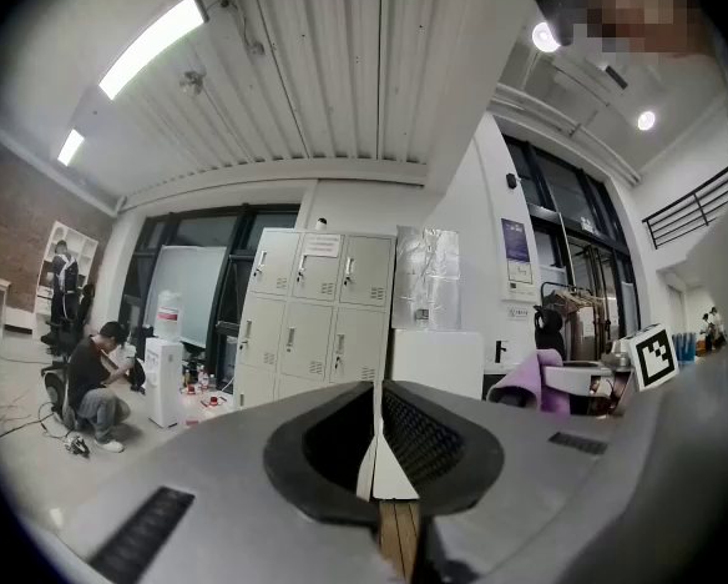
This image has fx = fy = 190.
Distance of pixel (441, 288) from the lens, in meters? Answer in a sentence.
The camera is separated from pixel (441, 288) by 1.126 m.
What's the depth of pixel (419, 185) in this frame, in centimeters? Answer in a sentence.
The depth of pixel (419, 185) is 175.6 cm.
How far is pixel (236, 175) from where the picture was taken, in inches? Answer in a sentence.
From where the picture was taken, pixel (236, 175) is about 75.0 in away.
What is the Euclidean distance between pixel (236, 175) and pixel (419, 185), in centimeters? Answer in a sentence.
The distance from pixel (236, 175) to pixel (419, 185) is 224.0 cm.
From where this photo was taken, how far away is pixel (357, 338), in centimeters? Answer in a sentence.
Seen from the camera, pixel (357, 338) lies at a depth of 104.9 cm.
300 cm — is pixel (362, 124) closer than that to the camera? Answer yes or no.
yes
